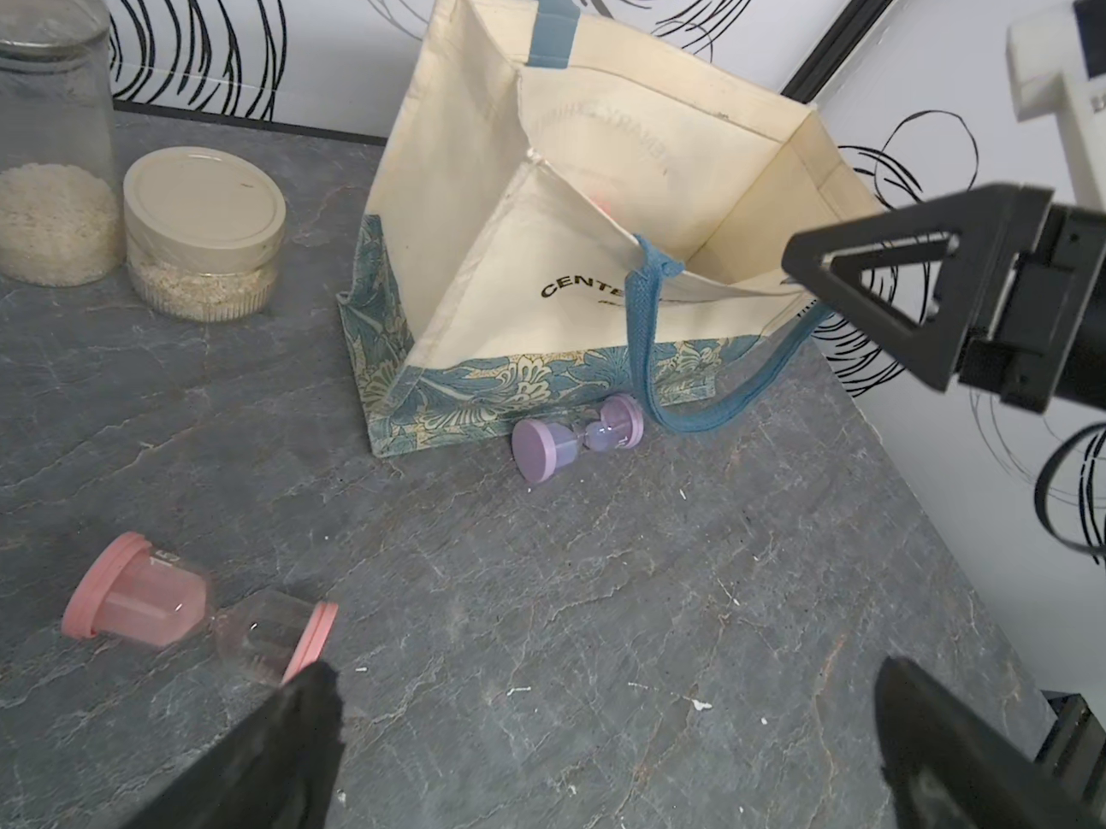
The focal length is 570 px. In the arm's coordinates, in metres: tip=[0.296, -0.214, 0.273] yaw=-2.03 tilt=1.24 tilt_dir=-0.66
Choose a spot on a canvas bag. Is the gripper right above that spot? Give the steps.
Canvas bag: at (568, 139)
Spot straight below the gripper: (321, 813)
Gap right in the picture ≈ 0.036 m
Gap up in the picture ≈ 0.362 m
Picture right, in the arm's axes = (cos(yaw), sin(yaw)) = (cos(-2.03), sin(-2.03)) = (-0.443, -0.896)
Picture up, in the arm's axes = (-sin(yaw), cos(yaw)) = (0.896, -0.443)
Move = gap right × picture right + gap up × picture up = 0.036 × (-0.443, -0.896) + 0.362 × (0.896, -0.443) = (0.308, -0.193) m
Target = tip + move = (0.296, -0.214) + (0.308, -0.193) = (0.604, -0.407) m
Length of the move = √(0.308² + (-0.193)²) = 0.363 m
Lined up (within 0.02 m)? 0.363 ≥ 0.02, so no
